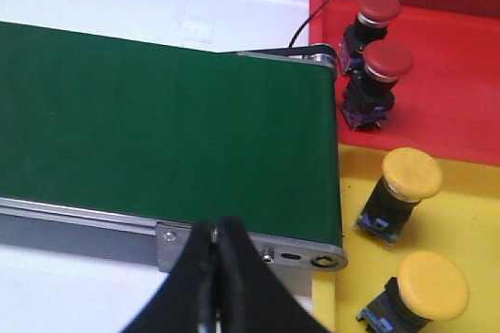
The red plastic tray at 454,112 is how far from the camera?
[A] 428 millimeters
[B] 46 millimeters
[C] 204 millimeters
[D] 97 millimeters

A

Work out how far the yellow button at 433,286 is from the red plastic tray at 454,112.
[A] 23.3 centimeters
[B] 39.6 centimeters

A

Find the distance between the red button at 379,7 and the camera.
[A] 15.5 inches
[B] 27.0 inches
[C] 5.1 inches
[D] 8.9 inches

A

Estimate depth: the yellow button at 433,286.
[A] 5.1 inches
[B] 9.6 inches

B

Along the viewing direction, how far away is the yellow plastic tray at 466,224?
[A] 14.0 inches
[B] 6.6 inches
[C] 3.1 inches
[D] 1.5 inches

A

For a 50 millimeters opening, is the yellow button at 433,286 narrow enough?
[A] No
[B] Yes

B

